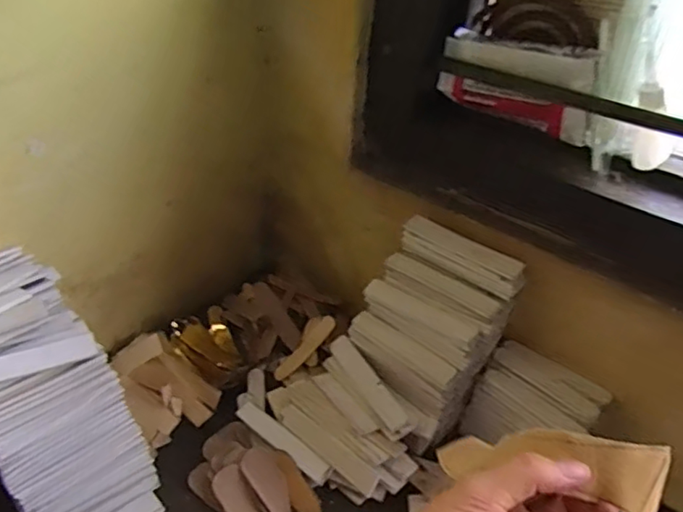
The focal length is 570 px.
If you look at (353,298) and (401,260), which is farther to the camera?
(353,298)

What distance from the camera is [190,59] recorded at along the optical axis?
55.9 cm

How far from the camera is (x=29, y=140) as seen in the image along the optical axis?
1.443ft

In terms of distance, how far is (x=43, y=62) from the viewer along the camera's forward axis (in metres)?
0.42

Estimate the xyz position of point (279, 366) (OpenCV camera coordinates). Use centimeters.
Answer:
(-6.9, 12.0, 61.6)

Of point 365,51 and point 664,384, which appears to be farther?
point 365,51

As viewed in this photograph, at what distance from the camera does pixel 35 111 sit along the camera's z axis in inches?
16.94

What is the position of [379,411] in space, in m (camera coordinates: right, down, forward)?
(0.032, 0.140, 0.528)

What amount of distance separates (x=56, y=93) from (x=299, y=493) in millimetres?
396

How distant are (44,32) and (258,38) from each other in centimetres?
23.8

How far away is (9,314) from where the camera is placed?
1.411ft

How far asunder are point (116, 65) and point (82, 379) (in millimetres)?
280

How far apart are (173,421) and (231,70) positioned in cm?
36.3

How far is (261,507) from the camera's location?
18.90 inches

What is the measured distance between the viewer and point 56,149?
46.9 cm

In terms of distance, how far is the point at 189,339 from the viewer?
0.60 m

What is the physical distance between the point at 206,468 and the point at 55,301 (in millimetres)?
202

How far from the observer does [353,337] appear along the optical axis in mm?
571

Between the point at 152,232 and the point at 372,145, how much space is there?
248mm

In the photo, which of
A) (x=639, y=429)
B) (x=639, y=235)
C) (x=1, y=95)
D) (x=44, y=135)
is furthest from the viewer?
(x=639, y=235)

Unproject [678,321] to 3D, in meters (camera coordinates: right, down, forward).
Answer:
(0.239, 0.048, 0.458)

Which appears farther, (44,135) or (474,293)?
(474,293)

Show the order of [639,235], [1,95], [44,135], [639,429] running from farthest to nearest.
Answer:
1. [639,235]
2. [639,429]
3. [44,135]
4. [1,95]
